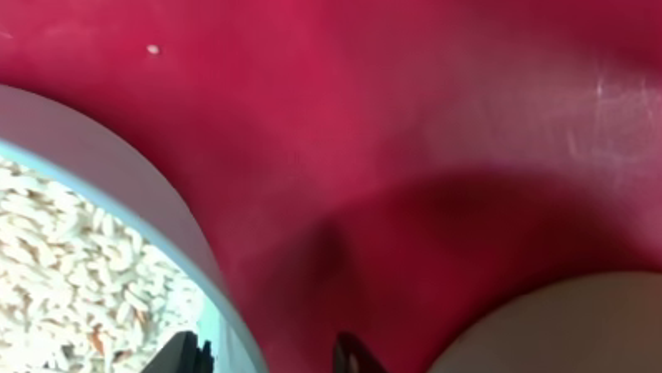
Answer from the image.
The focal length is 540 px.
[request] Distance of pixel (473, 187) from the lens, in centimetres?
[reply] Roughly 12.5 cm.
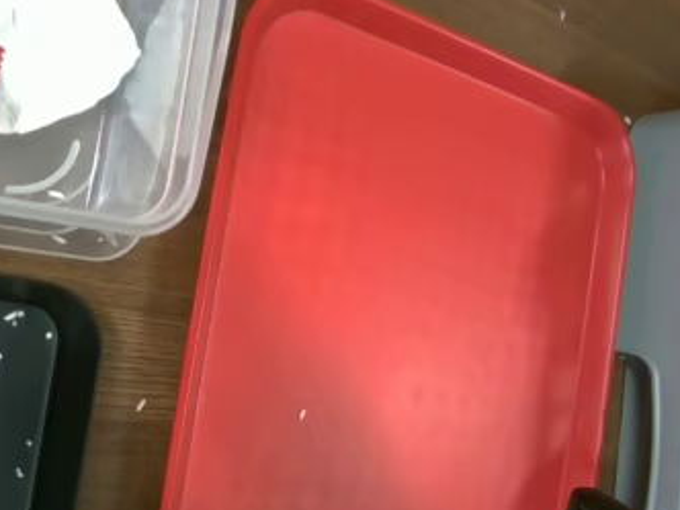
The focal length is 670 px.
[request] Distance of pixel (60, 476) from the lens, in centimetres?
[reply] Roughly 27.2 cm.
